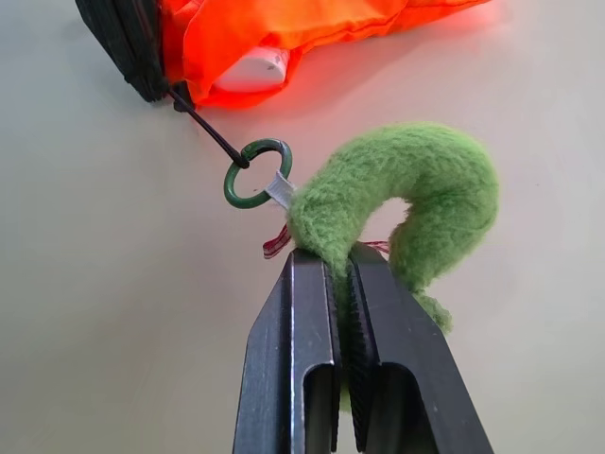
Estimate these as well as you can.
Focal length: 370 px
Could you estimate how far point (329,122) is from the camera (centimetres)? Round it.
approximately 19 centimetres
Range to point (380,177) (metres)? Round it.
approximately 0.09 metres
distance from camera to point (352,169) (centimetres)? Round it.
approximately 9 centimetres
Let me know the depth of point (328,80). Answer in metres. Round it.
approximately 0.19 metres
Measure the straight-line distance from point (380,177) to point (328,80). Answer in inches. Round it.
approximately 5 inches
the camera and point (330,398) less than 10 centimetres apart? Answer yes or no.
yes
